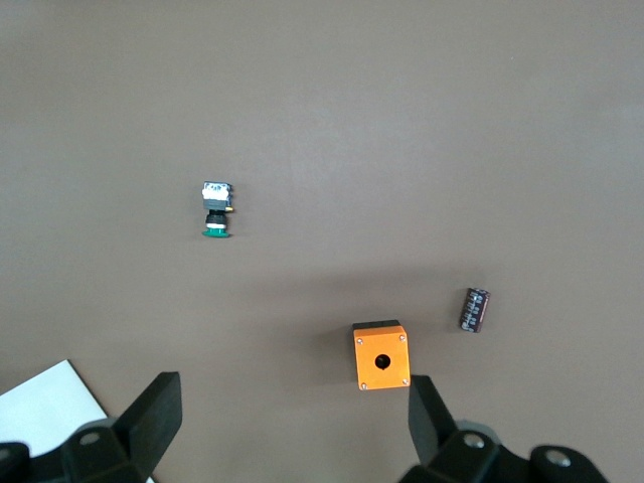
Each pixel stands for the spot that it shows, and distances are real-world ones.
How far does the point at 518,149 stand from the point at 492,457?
1.845 ft

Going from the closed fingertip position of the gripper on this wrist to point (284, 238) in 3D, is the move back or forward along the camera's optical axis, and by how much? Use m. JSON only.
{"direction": "forward", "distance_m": 0.425}

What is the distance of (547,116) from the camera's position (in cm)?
56.3

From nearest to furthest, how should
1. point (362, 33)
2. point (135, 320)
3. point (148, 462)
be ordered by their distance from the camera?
point (148, 462) < point (362, 33) < point (135, 320)

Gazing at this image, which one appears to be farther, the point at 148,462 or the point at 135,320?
the point at 135,320

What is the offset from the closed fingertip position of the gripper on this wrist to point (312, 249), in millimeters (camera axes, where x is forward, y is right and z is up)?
(426, -8, 51)

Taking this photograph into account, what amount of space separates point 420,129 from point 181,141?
0.352m

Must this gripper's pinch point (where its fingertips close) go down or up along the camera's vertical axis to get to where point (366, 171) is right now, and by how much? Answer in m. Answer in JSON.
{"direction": "up", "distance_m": 0.165}

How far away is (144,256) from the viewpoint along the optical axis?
1.952 feet

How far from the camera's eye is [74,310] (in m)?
0.606

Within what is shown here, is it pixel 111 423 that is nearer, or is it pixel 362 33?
pixel 111 423

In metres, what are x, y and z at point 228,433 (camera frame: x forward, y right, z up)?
(0.623, -0.154, -0.306)

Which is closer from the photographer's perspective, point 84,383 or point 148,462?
point 148,462

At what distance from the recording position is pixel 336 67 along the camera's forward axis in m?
0.561

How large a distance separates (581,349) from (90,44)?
0.870 meters

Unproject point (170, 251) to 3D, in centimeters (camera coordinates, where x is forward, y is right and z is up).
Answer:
(59.3, -23.5, -1.2)

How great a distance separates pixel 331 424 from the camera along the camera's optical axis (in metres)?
0.619

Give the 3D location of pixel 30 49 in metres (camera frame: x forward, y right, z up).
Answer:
(0.565, -0.430, 0.283)

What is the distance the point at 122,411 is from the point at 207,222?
13.58 inches

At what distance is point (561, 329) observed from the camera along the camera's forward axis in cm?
59.6

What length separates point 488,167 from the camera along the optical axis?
22.53 inches

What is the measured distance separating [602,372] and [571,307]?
0.388 feet

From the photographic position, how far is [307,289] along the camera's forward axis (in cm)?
59.6

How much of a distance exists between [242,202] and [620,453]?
71.4cm

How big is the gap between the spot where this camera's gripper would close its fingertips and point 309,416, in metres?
0.503

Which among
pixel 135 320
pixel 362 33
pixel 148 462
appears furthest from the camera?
pixel 135 320

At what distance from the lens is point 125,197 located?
1.922 ft
